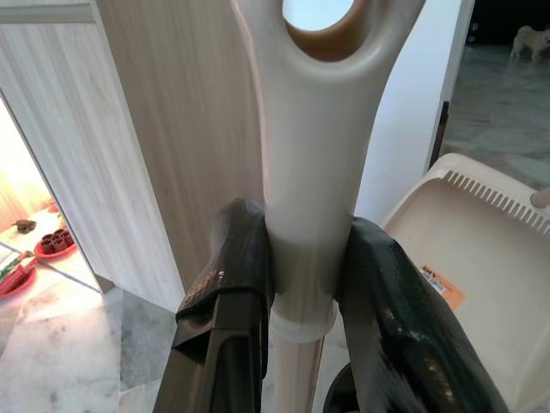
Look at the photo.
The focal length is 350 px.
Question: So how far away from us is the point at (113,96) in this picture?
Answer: roughly 60 centimetres

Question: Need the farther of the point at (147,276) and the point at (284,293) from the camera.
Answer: the point at (147,276)

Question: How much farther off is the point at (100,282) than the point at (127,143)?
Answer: roughly 47 centimetres

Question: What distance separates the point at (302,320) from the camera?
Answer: roughly 10 centimetres

